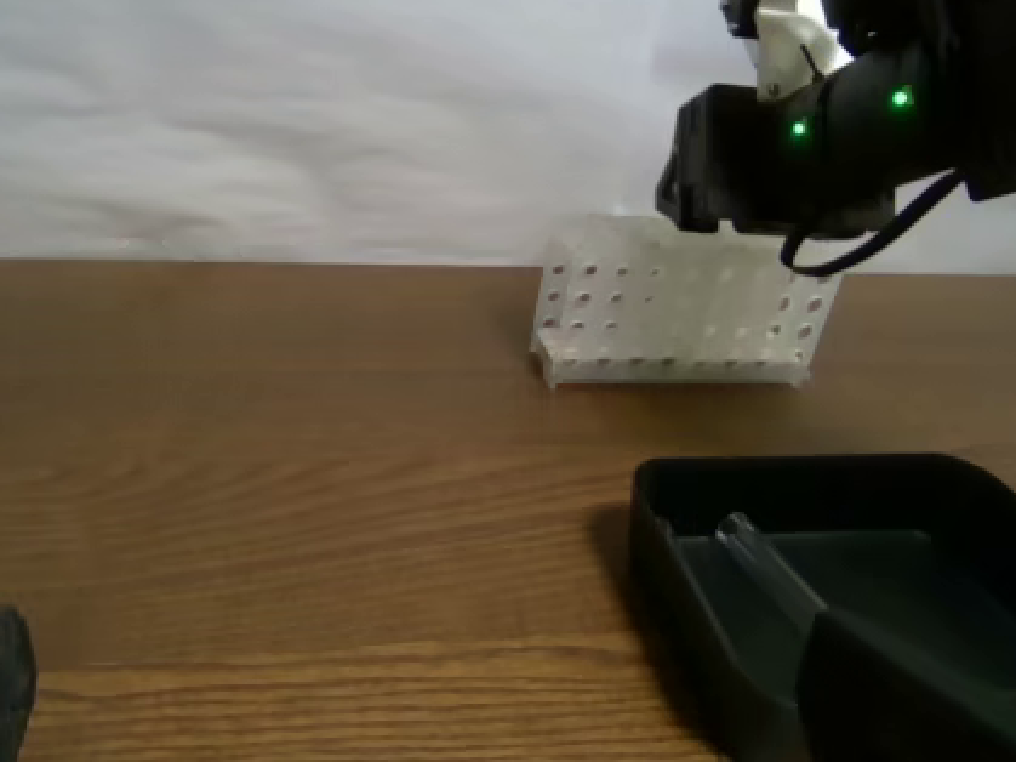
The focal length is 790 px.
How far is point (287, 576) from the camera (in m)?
0.340
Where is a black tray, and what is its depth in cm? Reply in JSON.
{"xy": [908, 535], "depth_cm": 38.9}
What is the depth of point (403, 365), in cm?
50.4
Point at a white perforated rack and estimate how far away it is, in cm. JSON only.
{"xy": [672, 306], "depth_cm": 48.0}
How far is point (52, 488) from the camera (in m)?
0.375
